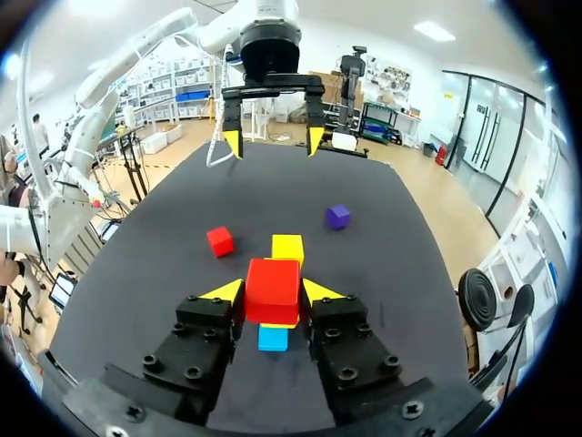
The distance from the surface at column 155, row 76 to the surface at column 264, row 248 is 5.57 metres.
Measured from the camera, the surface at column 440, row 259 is 0.28 metres away.
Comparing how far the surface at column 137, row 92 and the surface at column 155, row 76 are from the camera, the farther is the surface at column 155, row 76.
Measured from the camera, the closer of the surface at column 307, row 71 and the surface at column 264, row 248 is the surface at column 264, row 248.
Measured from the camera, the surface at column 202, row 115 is 3.89 metres away.
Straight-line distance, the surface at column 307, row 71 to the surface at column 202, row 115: 2.59 metres.
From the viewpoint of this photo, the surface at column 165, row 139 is 2.56 metres away.
